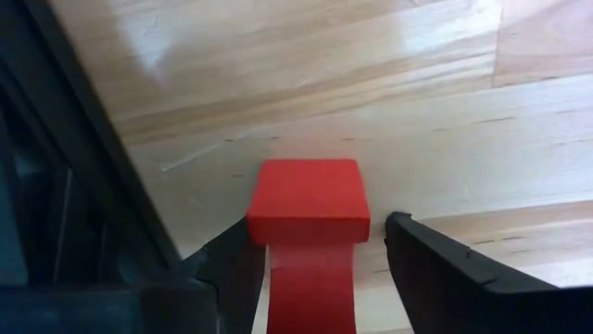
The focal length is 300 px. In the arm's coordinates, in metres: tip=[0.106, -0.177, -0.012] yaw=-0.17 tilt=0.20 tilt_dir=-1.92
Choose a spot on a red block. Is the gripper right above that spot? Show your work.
Red block: pixel (308, 214)
Going straight down, the gripper lands at: (326, 222)
Offset right in the image ≈ -0.007 m
Offset up in the image ≈ 0.025 m
Image right, in the arm's axes = (cos(yaw), sin(yaw)) = (cos(-0.17), sin(-0.17)) = (0.986, -0.169)
Image up, in the arm's axes = (-sin(yaw), cos(yaw)) = (0.169, 0.986)
Move = offset right × image right + offset up × image up = -0.007 × (0.986, -0.169) + 0.025 × (0.169, 0.986) = (-0.003, 0.026) m
Goal = tip + move = (0.106, -0.177) + (-0.003, 0.026) = (0.103, -0.151) m
Distance to move = √((-0.003)² + 0.026²) = 0.026 m
Lined up (within 0.02 m)? 0.026 ≥ 0.02, so no
